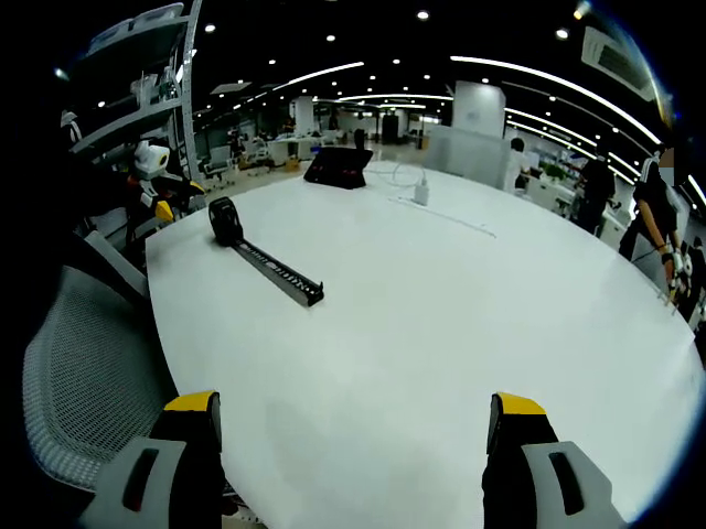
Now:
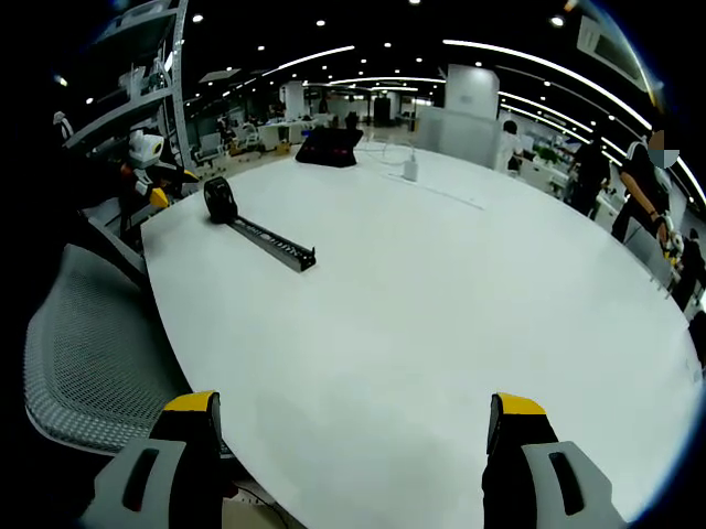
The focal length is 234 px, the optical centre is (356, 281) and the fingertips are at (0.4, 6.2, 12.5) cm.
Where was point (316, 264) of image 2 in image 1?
[324, 299]
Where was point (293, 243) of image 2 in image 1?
[300, 274]
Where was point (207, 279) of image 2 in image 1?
[210, 306]
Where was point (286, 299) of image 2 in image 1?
[291, 331]
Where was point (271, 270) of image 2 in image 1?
[277, 302]
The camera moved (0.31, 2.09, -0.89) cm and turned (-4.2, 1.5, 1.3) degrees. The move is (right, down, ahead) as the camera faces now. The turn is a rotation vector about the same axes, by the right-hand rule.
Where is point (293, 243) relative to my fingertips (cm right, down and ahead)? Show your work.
In image 1: (300, 274)
Lens distortion: too large to triangulate
Estimated depth ≈ 30.1 cm
Right of the camera ≈ -8.3 cm
Down from the camera ≈ -5.1 cm
Offset = (right, down, depth) − fingertips = (-8.3, -5.1, 30.1) − (0.4, 6.2, 12.5) = (-8.7, -11.3, 17.6) cm
Would closing now pinch that exact spot? no
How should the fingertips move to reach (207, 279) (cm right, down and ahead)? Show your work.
In image 1: (210, 306)
Lens distortion: too large to triangulate
Estimated depth ≈ 26.9 cm
Right of the camera ≈ -19.9 cm
Down from the camera ≈ -0.3 cm
Offset = (right, down, depth) − fingertips = (-19.9, -0.3, 26.9) − (0.4, 6.2, 12.5) = (-20.3, -6.5, 14.4) cm
Would closing now pinch that exact spot? no
